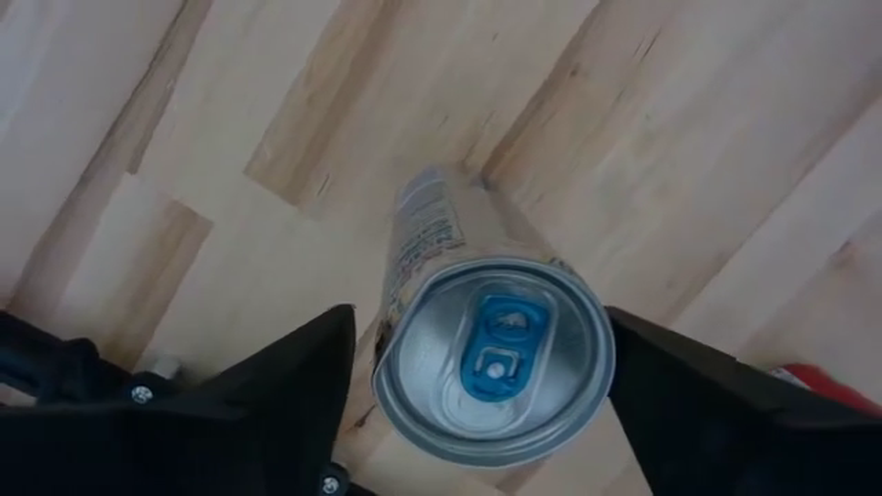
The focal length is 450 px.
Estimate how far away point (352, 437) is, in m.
0.26
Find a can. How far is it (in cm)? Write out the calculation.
Position in the image: (494, 369)
Edge pixels: (384, 304), (613, 338)
Span in the image = √((613 − 384)² + (338 − 304)²) = 232 px
True span ≈ 4.9 cm
Depth = focal length × true span / span in the image = 450 × 4.9 / 232 = 9.5 cm
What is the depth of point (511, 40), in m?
0.20
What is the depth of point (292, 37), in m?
0.20
